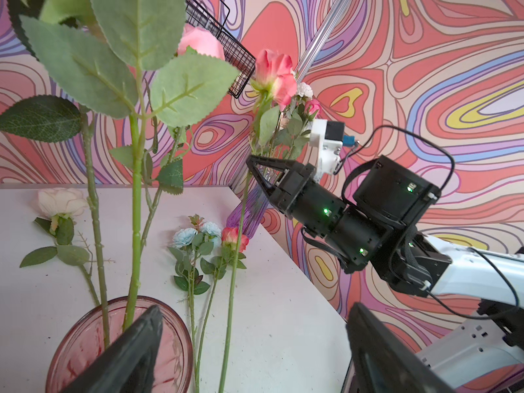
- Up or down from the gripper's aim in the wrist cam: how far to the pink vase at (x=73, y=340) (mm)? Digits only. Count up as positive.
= -76
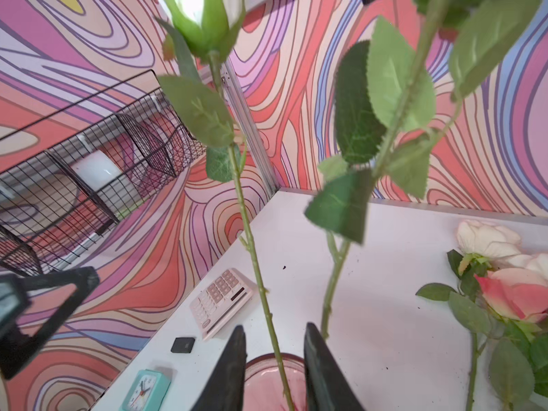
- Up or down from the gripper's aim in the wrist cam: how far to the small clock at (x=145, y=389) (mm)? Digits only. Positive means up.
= -359
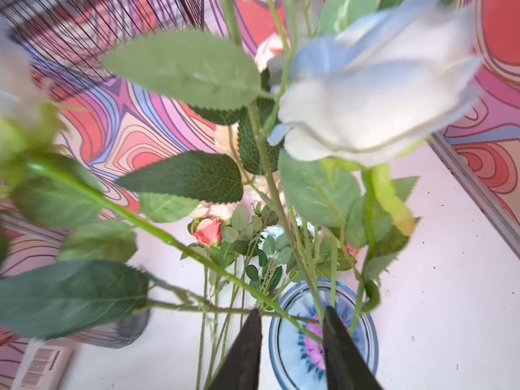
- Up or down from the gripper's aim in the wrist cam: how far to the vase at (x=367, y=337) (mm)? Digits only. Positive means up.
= -105
